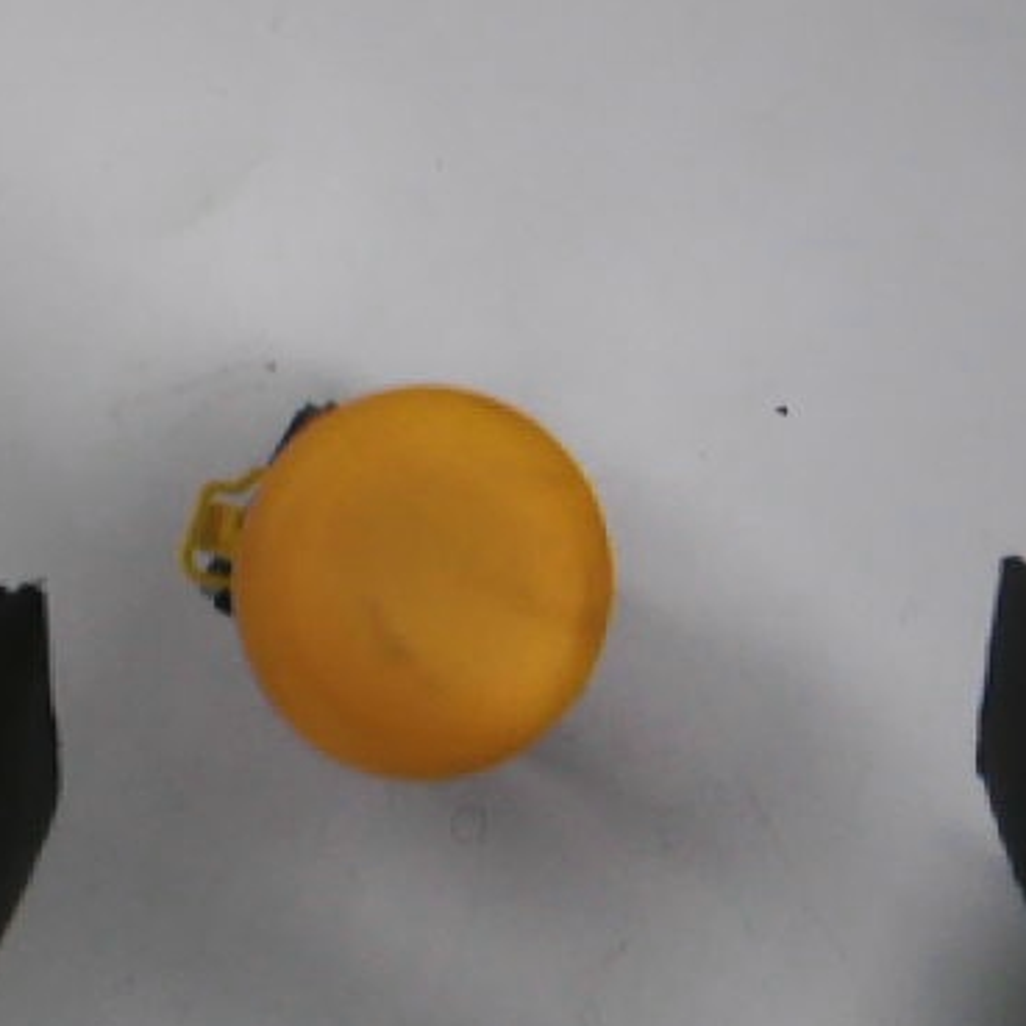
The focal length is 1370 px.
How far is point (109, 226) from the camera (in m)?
0.205
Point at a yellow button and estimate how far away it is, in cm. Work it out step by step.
Position in the image: (421, 571)
Edges: (376, 772), (470, 394)
Apparent size = √((470 - 376)² + (772 - 394)²) = 390 px
Physical size ≈ 3.9 cm
Depth = focal length · physical size / apparent size = 1370 · 3.9 / 390 = 13.7 cm
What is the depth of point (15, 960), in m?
0.191
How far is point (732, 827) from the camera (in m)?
0.215
